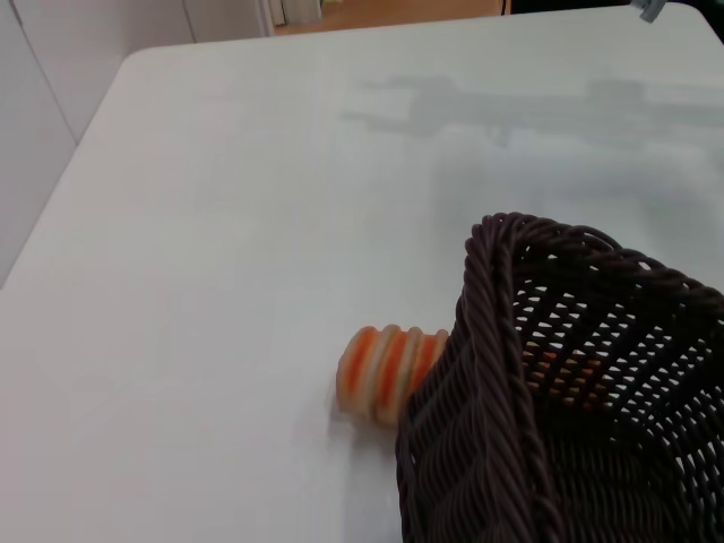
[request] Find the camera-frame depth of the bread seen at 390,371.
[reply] Roughly 35.2 cm.
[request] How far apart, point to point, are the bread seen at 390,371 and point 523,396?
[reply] Somewhere around 13.0 cm.
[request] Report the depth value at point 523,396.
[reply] Its depth is about 22.8 cm.
